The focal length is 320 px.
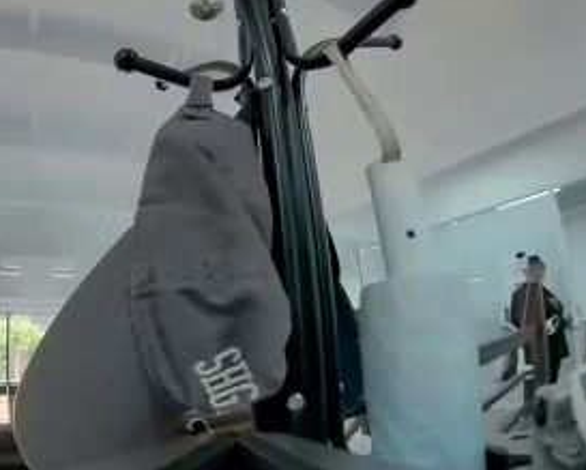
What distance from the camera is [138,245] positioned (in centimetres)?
14.1

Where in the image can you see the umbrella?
[426, 361]

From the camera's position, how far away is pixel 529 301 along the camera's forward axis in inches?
75.90

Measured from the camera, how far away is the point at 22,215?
425.8 cm

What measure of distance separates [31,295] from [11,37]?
4.478 meters

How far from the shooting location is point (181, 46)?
9.375 ft

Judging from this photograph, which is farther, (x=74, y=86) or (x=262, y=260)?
(x=74, y=86)

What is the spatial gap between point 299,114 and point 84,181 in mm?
5084

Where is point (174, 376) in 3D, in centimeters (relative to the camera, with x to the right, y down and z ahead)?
(-5.4, 6.7, 13.6)

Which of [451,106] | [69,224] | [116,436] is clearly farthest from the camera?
[69,224]

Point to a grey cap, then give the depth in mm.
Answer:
[170, 297], 139 mm

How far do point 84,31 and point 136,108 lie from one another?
1109 mm

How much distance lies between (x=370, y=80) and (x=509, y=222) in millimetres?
2378

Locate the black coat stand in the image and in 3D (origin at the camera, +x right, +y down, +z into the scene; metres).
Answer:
(280, 147), at (-0.009, -0.066, 0.241)

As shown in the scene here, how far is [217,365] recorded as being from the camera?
14.4 cm

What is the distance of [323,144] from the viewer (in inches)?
135.08

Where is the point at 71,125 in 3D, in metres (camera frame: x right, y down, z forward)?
(-2.589, -1.398, 3.286)

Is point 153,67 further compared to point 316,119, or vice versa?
point 316,119

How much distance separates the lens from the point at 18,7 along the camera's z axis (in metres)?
1.881

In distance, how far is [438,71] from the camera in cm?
246.1
